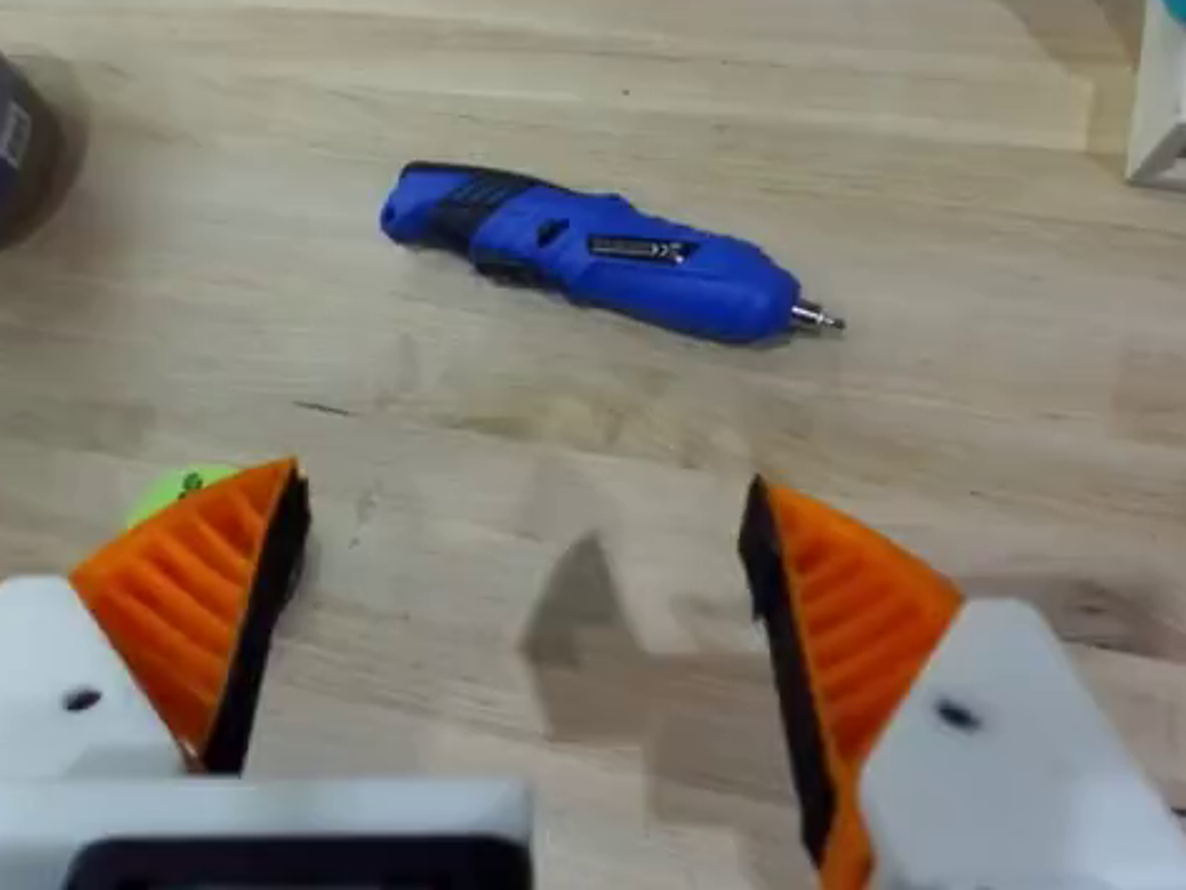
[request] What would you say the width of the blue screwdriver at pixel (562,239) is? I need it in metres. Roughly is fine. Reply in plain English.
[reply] Something like 0.05 meters.
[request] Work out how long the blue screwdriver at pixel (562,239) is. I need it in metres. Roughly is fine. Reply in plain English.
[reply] I'd put the blue screwdriver at pixel (562,239) at 0.23 meters.
